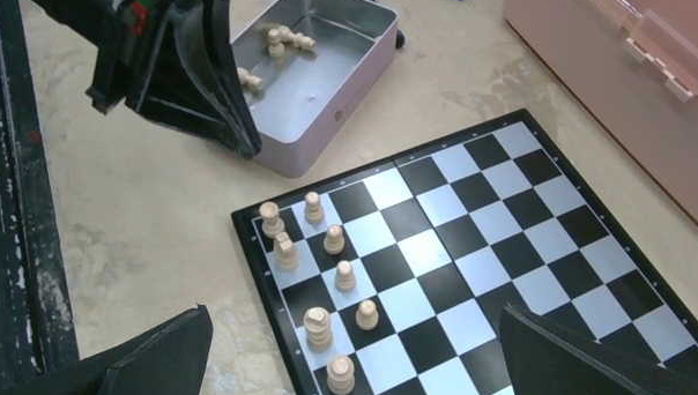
how far is it the spot at pixel (29, 121) to the spot at pixel (111, 356)
[cm] 46.3
I want to know how far the spot at pixel (7, 244) is from the camera. [cm] 40.4
Estimate how far from the lens the spot at pixel (268, 111) is. [cm] 47.9
